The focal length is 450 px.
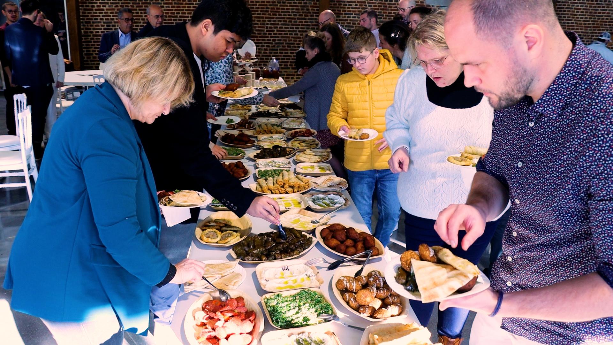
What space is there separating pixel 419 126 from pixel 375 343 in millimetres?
1124

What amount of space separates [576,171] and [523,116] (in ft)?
0.76

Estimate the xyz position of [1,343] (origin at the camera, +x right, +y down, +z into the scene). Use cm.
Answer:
(-170, 95, 251)

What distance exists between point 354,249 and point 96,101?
1.14 metres

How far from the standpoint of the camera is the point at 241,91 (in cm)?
399

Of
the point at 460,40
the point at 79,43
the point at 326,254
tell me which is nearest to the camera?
the point at 460,40

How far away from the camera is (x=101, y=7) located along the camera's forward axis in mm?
9828

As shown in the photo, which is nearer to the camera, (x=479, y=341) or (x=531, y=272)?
(x=531, y=272)

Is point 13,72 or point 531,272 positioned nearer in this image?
point 531,272

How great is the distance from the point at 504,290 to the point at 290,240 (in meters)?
0.93

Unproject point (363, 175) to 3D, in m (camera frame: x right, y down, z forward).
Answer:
(0.40, 0.02, 3.12)

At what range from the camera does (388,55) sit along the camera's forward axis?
3123mm

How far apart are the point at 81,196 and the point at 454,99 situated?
5.12 feet

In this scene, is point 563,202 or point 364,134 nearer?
point 563,202

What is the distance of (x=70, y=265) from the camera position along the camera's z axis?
1397mm

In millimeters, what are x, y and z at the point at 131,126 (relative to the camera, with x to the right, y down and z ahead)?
(-567, -147, 1453)

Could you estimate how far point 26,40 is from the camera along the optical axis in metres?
5.59

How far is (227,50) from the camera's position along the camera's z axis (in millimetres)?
2176

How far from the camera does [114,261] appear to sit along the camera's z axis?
4.75 feet

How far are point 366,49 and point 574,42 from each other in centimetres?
191

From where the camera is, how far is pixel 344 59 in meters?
4.47

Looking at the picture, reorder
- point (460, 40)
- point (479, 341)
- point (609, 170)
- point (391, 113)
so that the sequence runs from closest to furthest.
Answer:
point (609, 170), point (460, 40), point (479, 341), point (391, 113)

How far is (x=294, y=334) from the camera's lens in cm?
141
